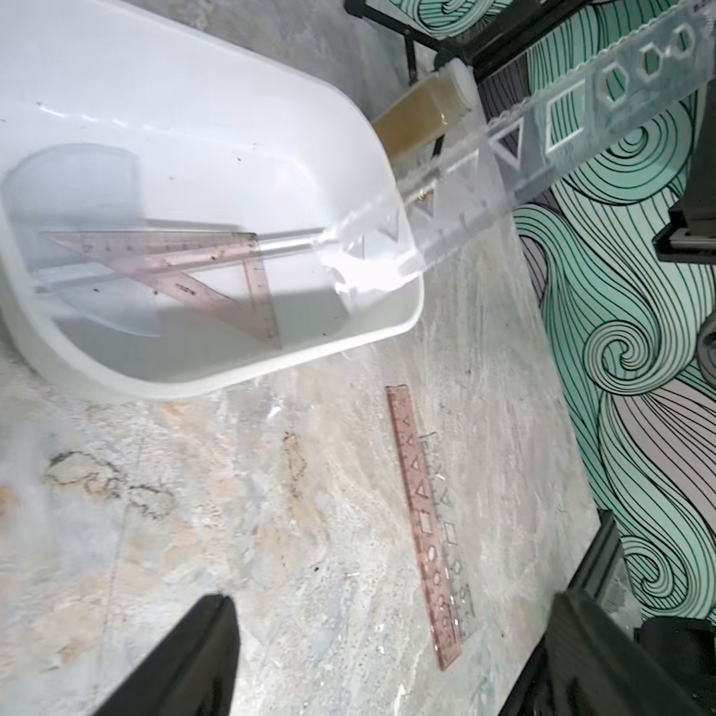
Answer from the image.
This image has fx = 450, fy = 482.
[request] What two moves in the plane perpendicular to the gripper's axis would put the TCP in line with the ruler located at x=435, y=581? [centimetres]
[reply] 3.4 centimetres right and 22.7 centimetres down.
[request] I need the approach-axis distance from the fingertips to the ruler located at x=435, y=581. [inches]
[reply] Approximately 7.4 inches.
